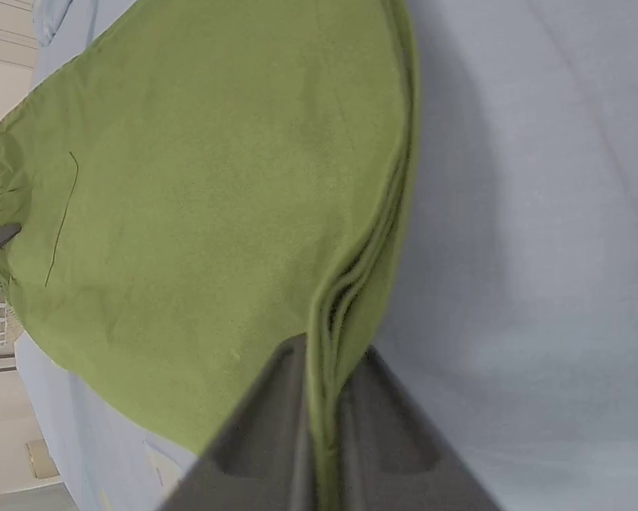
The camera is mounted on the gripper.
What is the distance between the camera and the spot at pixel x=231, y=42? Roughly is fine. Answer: The spot at pixel x=231, y=42 sits about 5 in away.
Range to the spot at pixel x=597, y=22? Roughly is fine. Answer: I'd say 2 in.
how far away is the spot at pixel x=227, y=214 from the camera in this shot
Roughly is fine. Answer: Around 5 in.
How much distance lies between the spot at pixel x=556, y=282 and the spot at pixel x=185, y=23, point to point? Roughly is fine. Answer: It's about 7 in.
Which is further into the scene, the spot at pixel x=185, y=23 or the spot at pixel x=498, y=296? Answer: That's the spot at pixel x=185, y=23.
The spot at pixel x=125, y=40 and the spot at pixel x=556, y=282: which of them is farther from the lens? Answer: I think the spot at pixel x=125, y=40.
